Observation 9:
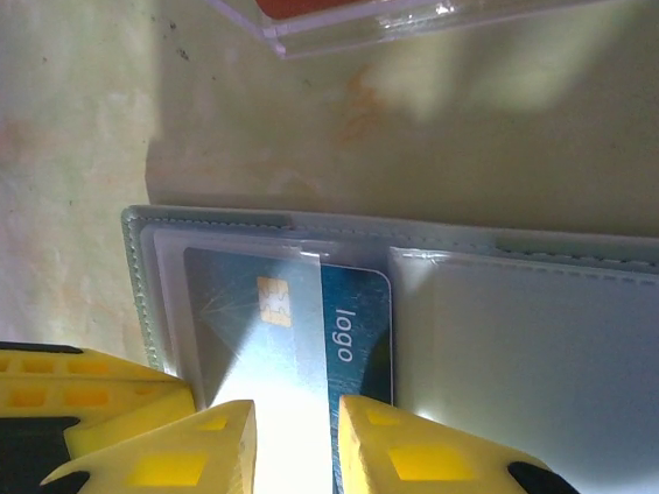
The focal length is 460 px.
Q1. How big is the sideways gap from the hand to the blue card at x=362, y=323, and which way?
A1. 0.5 inches to the right to line up with the blue card at x=362, y=323.

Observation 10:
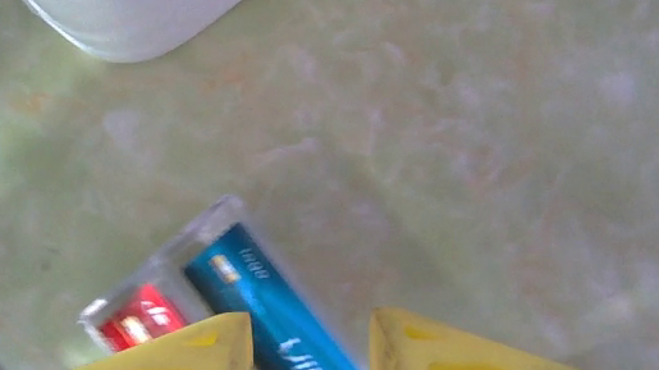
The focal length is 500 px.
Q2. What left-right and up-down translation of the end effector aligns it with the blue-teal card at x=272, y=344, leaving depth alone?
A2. Move 0.5 inches to the left and 2.5 inches down.

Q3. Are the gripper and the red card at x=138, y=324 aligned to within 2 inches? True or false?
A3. false

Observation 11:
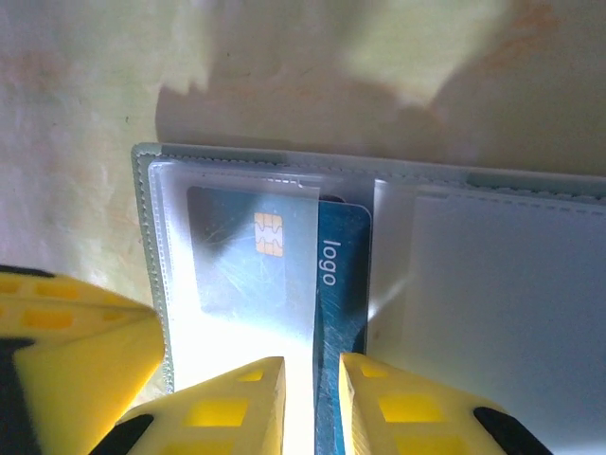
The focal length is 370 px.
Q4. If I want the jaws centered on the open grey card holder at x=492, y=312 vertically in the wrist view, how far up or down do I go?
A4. 1.0 inches up.

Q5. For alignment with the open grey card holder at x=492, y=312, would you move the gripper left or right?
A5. Hmm, right.

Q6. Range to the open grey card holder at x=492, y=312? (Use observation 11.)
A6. Estimated at 3.0 inches.

